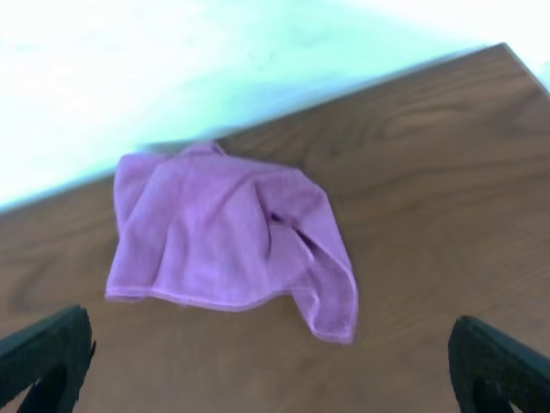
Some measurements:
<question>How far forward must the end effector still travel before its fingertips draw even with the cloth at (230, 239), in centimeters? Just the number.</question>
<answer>20.8</answer>
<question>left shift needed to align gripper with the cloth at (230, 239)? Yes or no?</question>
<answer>Yes.</answer>
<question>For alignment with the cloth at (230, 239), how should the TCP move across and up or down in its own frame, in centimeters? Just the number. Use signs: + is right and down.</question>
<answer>(-3.5, 8.9)</answer>
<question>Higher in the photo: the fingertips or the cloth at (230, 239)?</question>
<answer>The cloth at (230, 239).</answer>
